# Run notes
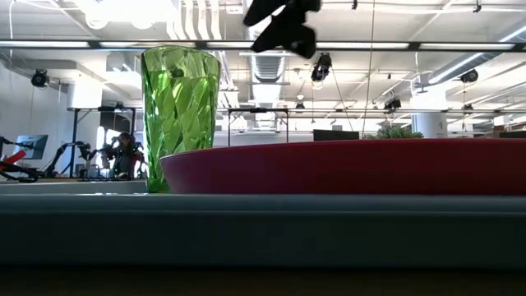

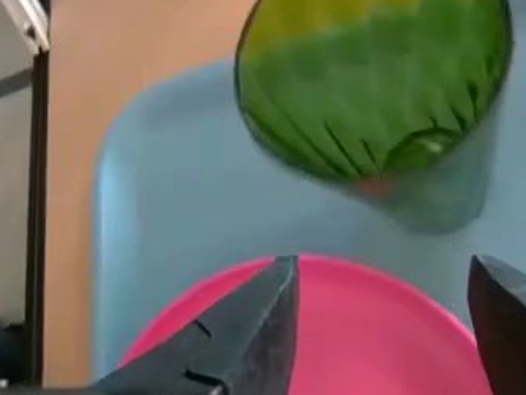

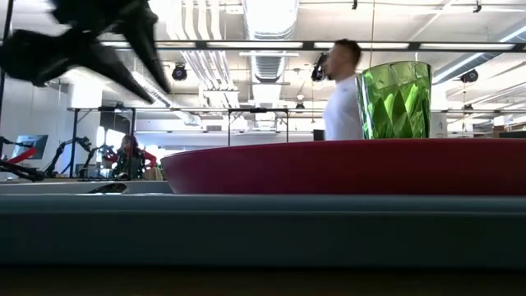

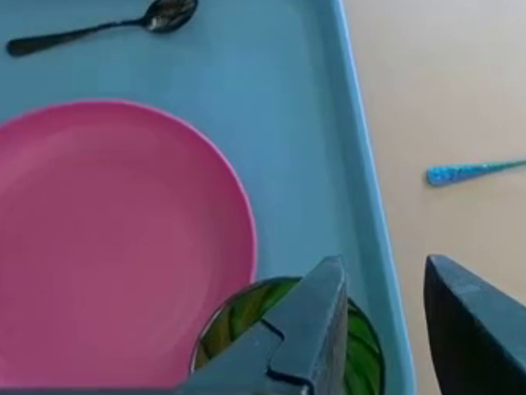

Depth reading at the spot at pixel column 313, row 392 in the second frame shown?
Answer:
285 mm from the camera.
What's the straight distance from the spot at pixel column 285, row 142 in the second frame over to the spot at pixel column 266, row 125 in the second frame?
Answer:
~10 mm
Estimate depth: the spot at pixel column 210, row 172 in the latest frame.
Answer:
Estimated at 418 mm.
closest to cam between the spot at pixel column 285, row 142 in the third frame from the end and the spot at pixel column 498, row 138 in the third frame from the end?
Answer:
The spot at pixel column 285, row 142 in the third frame from the end is closer.
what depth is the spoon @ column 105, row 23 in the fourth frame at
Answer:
The camera is 490 mm from the spoon @ column 105, row 23 in the fourth frame.
